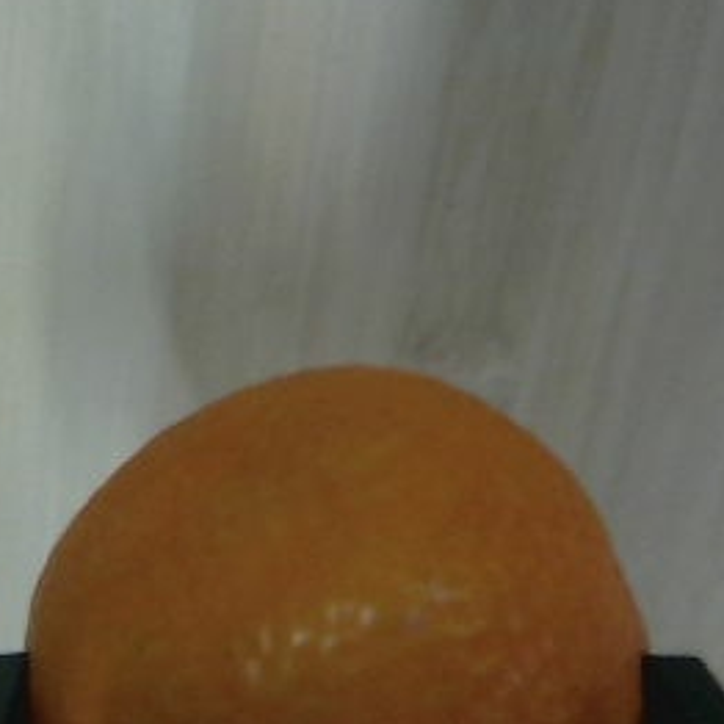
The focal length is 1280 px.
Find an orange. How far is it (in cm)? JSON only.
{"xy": [341, 634], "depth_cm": 12.9}
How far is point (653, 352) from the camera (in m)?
0.198
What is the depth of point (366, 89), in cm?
18.5
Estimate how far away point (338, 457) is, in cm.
14.1
